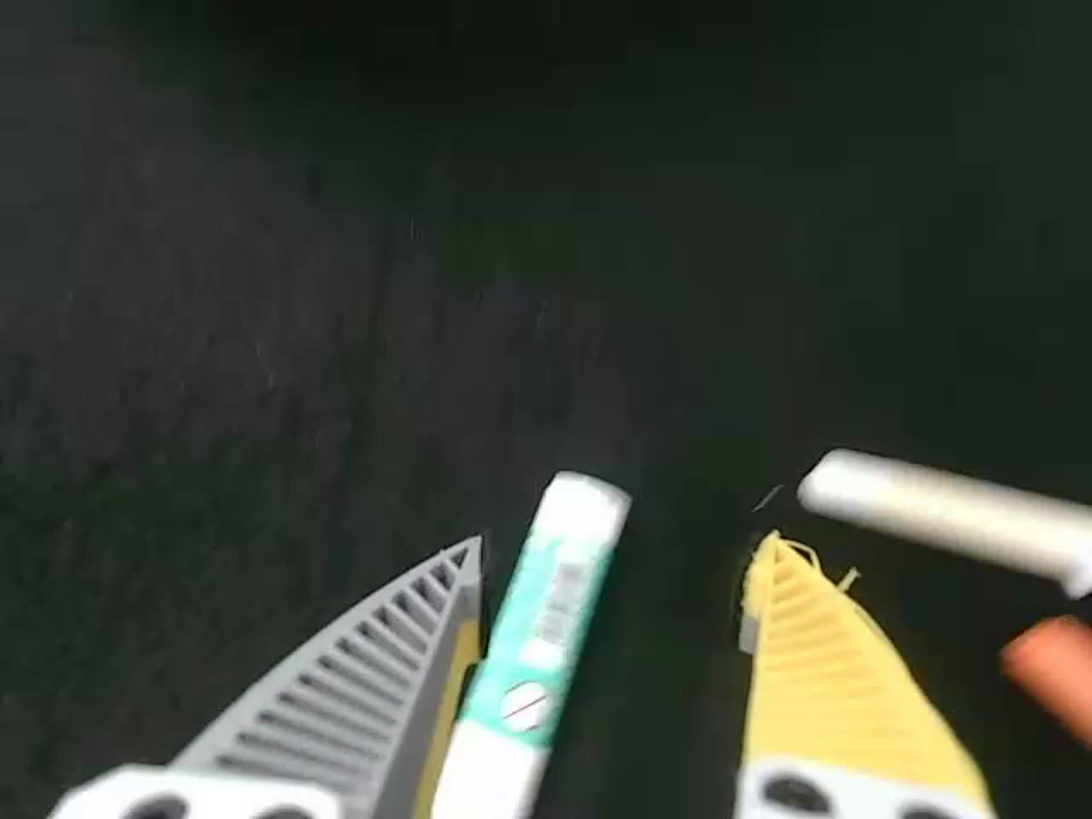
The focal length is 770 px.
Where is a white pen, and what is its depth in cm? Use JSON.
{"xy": [947, 509], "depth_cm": 19.5}
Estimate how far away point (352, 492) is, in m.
0.208
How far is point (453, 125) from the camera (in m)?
0.235
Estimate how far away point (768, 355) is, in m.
0.214
